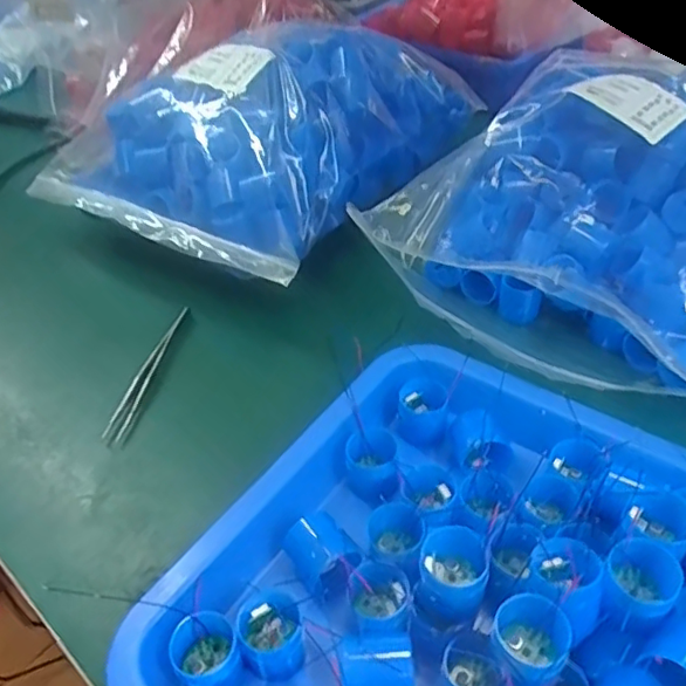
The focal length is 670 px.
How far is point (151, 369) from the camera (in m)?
0.464
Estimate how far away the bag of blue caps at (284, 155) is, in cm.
59.5
